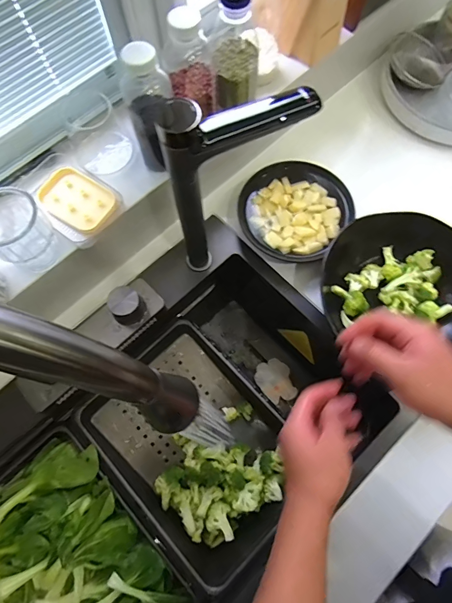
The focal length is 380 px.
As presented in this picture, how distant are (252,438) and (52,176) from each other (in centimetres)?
53.0

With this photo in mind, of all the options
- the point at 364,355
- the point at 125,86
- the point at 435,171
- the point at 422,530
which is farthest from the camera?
the point at 435,171

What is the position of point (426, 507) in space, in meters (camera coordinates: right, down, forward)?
(0.272, 0.280, 0.517)

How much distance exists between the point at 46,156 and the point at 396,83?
2.140ft

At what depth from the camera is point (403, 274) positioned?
59.2cm

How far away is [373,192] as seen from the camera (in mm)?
837

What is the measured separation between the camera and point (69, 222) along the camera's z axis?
537 millimetres

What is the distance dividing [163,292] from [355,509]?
440 mm

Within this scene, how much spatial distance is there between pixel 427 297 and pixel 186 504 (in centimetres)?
50.1

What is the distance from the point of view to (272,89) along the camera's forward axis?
0.631 m

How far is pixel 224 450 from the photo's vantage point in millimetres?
650

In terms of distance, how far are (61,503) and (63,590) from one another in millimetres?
117

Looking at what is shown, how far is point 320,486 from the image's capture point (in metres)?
0.375

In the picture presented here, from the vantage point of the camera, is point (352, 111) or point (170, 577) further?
point (352, 111)

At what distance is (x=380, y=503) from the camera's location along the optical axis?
0.526m

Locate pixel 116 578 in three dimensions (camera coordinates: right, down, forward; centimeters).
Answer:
(-15.8, 39.8, 54.7)

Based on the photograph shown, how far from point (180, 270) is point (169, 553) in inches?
17.18

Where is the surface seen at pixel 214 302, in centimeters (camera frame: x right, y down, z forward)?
(-2.5, 0.3, 83.9)

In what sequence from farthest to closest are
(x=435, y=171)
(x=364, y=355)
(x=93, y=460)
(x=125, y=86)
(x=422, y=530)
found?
(x=435, y=171), (x=93, y=460), (x=422, y=530), (x=125, y=86), (x=364, y=355)

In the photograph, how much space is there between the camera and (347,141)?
81.9cm

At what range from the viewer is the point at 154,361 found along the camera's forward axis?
679 millimetres

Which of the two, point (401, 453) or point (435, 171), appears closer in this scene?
point (401, 453)

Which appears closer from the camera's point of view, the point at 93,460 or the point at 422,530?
the point at 422,530
